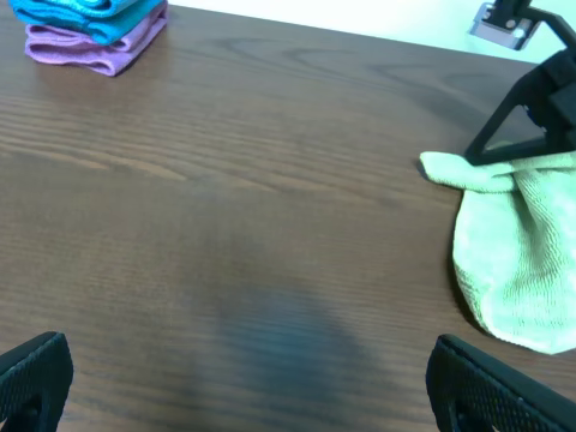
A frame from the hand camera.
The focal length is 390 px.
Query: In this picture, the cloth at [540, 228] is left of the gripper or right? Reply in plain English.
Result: Measured against the claw, the cloth at [540, 228] lies right.
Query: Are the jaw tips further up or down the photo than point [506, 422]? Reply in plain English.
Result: In the photo, the jaw tips appear further up.
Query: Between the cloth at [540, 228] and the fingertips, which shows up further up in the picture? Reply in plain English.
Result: The cloth at [540, 228] is further up in the picture.
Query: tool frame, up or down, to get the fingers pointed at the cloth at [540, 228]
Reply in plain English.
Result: In the gripper frame, pointing straight at the cloth at [540, 228] requires the gripper to move down.
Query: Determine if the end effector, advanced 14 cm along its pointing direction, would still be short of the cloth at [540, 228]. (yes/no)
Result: Yes.
